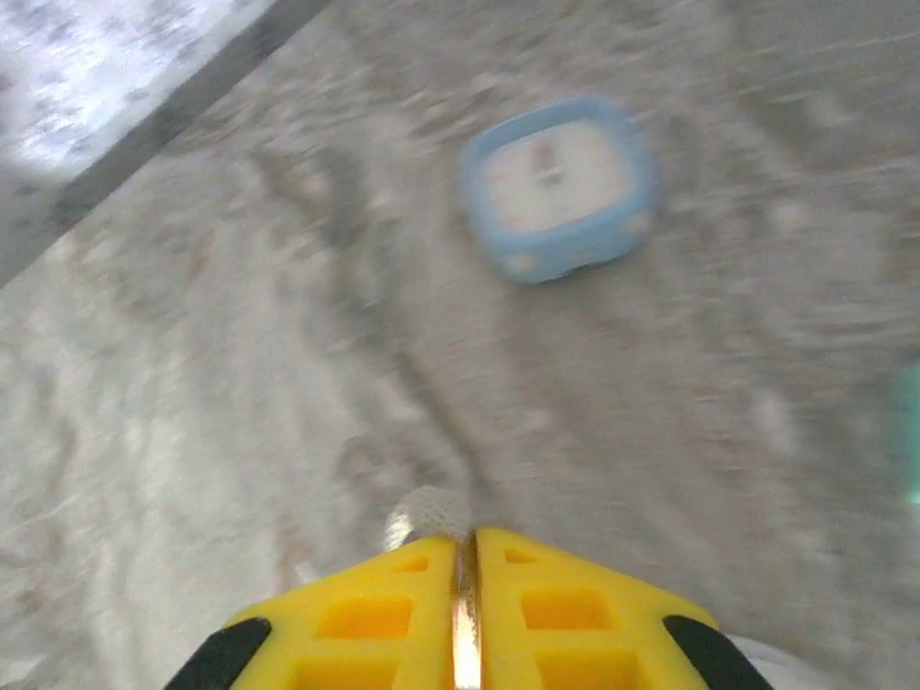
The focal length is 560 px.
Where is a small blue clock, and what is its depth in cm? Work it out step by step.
Position in the image: (557, 180)
Edges: (470, 219), (650, 159)
Size in the image = sqrt((650 - 470)^2 + (219 - 159)^2) = 190 px
Physical size: about 9.5 cm
Depth = focal length * physical size / size in the image = 560 * 9.5 / 190 = 28.0 cm
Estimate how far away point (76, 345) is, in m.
0.401
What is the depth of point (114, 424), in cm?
37.1
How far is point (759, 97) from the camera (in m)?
0.322
